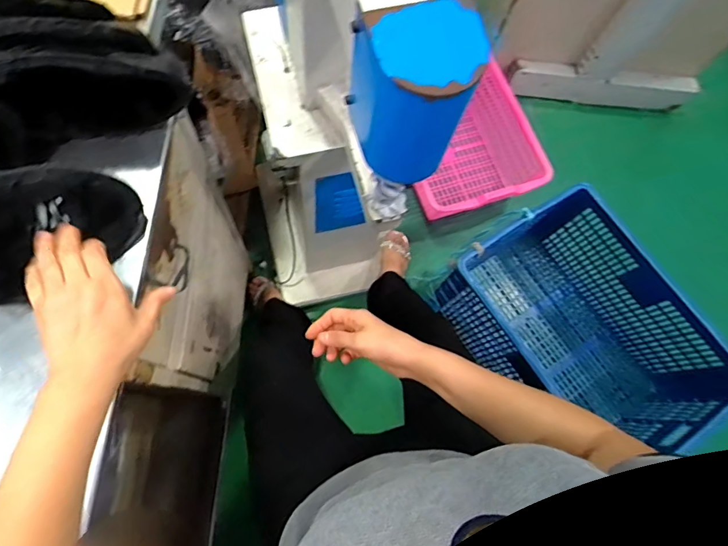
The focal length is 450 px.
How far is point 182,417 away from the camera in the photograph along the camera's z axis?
1.027 meters

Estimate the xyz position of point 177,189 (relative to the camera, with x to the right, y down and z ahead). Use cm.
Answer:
(-25.6, -11.5, 60.2)

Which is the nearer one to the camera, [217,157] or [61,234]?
[61,234]

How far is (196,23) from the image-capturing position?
124.7cm

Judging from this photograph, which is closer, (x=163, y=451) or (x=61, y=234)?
(x=61, y=234)

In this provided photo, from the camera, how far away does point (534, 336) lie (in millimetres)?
1358

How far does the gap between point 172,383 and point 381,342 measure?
0.346 meters

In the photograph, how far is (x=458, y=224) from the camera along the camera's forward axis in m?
1.389

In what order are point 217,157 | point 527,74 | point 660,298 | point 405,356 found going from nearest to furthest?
point 405,356 → point 217,157 → point 660,298 → point 527,74

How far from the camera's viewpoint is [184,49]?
115.3cm

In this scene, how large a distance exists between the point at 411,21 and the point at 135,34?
30.0 centimetres

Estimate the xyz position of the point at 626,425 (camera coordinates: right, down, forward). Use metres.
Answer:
(0.713, 0.419, 1.295)

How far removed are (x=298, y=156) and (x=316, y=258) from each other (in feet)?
2.087

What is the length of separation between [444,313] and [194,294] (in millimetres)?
725

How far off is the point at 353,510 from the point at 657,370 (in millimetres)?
1275

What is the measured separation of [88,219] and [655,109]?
165.1 centimetres

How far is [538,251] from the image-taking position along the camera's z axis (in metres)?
1.376

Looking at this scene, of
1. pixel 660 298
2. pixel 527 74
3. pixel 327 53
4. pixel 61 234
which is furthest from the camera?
pixel 527 74

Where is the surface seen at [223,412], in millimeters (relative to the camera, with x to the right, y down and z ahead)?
(-340, 336, 1071)

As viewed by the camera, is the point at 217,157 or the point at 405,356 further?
the point at 217,157

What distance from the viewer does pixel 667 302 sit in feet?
3.781

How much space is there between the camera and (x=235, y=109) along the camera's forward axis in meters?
1.280

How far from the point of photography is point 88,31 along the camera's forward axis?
0.429m
